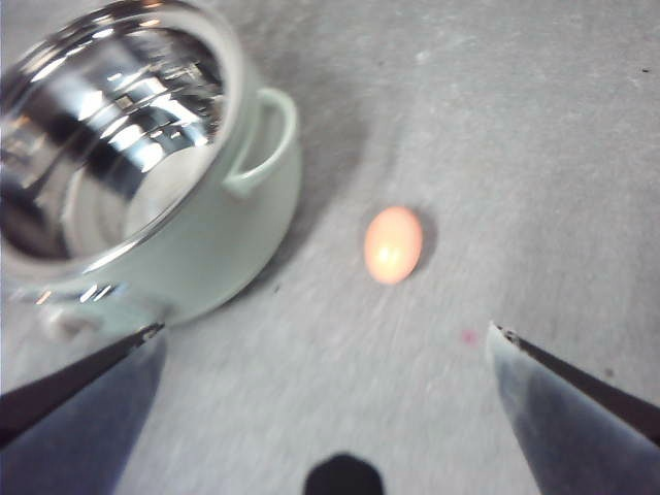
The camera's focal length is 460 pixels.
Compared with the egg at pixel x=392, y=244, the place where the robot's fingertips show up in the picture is lower.
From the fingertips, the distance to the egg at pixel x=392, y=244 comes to 8.3 in.
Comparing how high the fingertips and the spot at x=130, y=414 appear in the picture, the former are higher.
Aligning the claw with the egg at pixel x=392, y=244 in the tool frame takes 1.6 in to the right and 1.9 in down.
